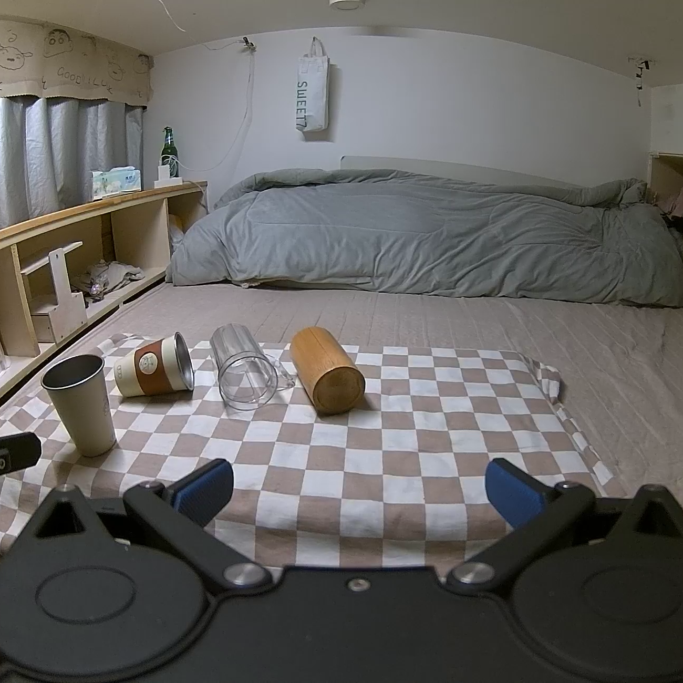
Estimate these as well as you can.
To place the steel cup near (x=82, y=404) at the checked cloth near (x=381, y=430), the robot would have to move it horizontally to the right in the image.
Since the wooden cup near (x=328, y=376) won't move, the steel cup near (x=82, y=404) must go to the right in the image to meet it.
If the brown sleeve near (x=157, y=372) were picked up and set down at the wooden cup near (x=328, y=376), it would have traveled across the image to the right.
